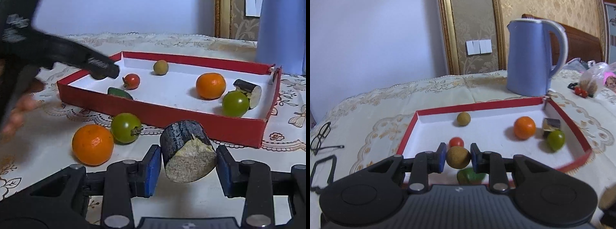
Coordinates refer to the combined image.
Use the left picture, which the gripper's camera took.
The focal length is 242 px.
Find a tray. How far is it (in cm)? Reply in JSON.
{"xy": [223, 128], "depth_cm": 25.3}
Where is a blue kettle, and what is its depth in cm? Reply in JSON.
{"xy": [296, 17], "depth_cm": 42.1}
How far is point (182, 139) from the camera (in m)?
0.129
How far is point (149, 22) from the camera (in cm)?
111.6
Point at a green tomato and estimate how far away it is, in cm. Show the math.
Location: (125, 128)
Edges: (121, 113), (131, 142)
Span in pixels = √((131 - 121)² + (142 - 113)²) = 31 px
Real span ≈ 3.4 cm
Depth = focal length × real span / span in pixels = 242 × 3.4 / 31 = 26.5 cm
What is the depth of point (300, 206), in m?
0.067
